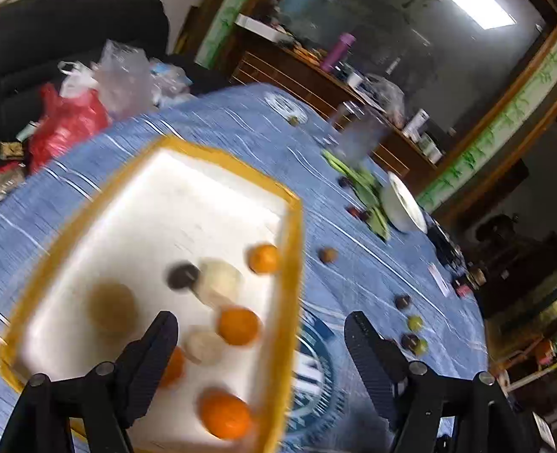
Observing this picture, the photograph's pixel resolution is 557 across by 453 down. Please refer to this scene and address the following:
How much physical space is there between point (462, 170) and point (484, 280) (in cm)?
96.0

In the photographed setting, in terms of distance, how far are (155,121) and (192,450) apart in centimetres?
37.6

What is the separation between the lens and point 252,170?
302 mm

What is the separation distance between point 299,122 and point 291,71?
26.34 inches

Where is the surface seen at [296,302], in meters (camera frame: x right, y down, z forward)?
(0.016, 0.064, 0.215)

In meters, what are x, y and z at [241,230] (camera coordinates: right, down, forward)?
(-0.041, 0.005, 0.292)

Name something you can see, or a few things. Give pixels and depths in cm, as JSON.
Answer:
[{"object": "yellow-rimmed white tray", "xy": [293, 263], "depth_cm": 25.6}, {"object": "table", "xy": [220, 127], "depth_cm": 38.9}]

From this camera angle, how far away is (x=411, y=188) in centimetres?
122.0

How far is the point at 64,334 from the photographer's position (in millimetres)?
128

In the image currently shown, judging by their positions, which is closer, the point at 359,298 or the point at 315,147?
the point at 359,298

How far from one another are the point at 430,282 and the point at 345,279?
0.990 ft

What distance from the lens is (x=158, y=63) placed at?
791mm

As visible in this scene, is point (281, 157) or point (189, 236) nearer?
point (189, 236)

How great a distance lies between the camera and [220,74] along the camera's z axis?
1156mm

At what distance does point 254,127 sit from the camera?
462mm

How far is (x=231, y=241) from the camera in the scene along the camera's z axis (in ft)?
0.90

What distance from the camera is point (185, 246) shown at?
0.24 metres

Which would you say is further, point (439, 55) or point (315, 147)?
point (439, 55)
